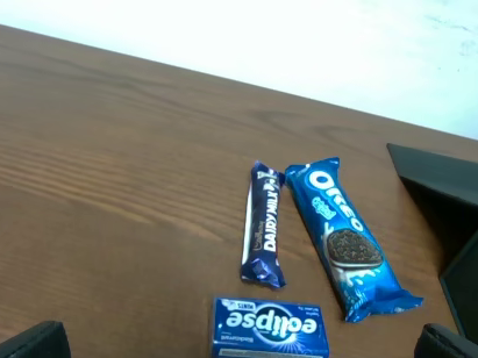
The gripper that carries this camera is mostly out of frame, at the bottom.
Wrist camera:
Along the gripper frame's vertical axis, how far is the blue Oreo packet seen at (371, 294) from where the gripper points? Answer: Down: 4.0 inches
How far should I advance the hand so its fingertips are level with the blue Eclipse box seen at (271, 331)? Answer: 4.5 inches
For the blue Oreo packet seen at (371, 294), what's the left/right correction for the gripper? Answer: Right: 3.8 inches
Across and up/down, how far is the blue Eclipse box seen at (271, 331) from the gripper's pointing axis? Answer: Right: 0.9 inches and down: 4.2 inches
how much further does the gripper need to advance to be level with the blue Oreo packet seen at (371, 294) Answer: 5.7 inches
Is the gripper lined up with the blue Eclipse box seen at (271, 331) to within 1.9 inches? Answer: No
